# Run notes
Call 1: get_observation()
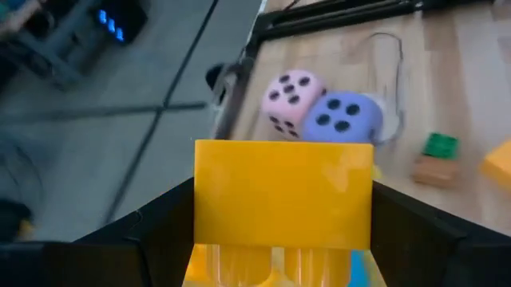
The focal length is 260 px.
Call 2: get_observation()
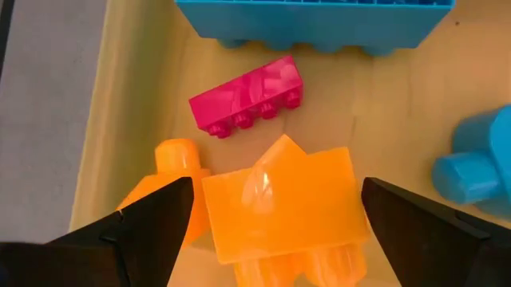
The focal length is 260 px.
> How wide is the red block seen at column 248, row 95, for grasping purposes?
2.7 cm.
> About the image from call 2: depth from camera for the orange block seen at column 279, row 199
10.5 cm.
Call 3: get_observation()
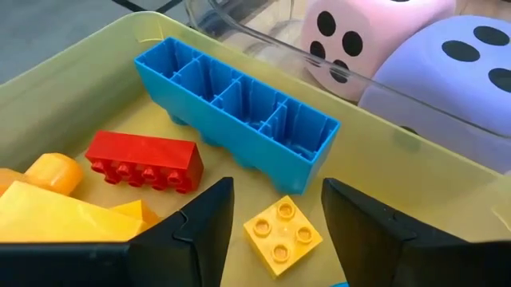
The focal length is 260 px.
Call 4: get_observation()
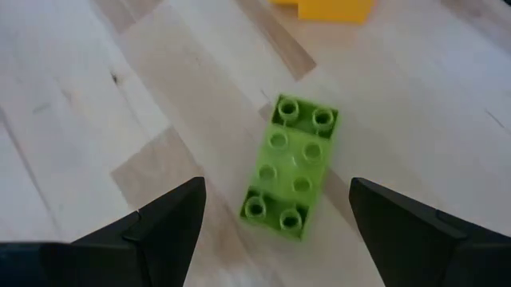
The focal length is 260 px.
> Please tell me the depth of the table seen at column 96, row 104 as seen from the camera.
16.2 cm.
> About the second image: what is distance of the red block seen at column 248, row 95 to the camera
14.3 cm.
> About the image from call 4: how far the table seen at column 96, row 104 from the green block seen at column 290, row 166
12.9 cm.
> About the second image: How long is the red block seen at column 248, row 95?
6.3 cm.
